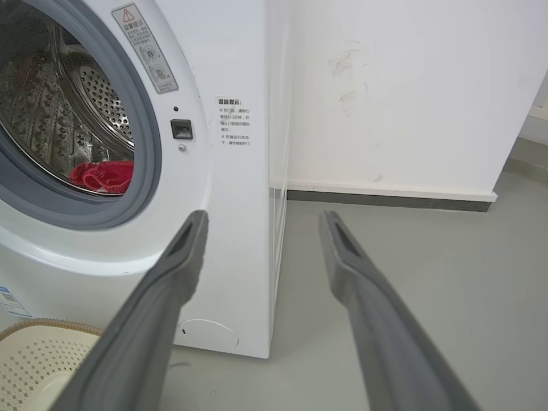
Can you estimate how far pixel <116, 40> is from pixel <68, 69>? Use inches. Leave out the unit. 22.9
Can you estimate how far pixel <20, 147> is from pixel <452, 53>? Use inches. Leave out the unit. 38.8
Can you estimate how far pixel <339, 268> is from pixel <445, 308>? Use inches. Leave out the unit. 29.1
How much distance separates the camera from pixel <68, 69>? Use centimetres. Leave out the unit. 66.9
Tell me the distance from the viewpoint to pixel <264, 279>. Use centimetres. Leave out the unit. 41.2
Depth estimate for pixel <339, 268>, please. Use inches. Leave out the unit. 3.5
